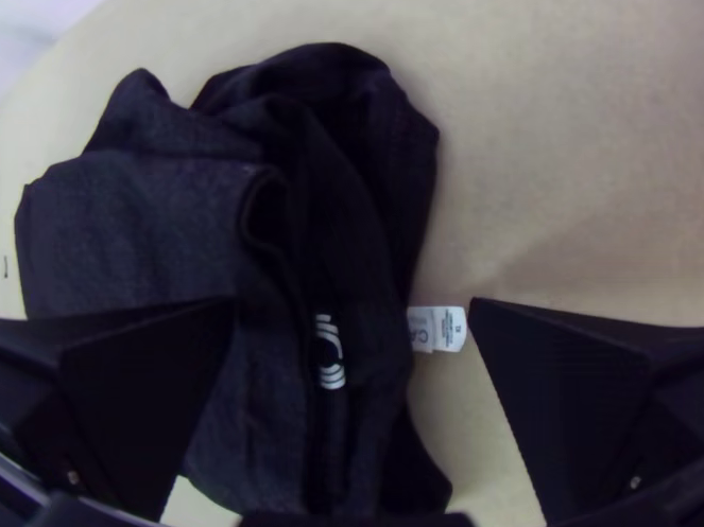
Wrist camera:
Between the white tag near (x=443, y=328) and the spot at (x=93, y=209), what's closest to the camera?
The spot at (x=93, y=209).
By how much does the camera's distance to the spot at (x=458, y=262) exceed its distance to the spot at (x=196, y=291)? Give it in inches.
Roughly 1.4 in.
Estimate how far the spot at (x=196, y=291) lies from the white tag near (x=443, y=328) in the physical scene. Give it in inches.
Roughly 3.5 in.
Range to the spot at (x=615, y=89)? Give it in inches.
Roughly 3.8 in.
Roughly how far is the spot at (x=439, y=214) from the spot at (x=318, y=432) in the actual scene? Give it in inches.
Roughly 3.4 in.
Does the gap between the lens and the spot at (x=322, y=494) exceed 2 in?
Yep.
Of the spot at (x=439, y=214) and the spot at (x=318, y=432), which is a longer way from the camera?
The spot at (x=439, y=214).
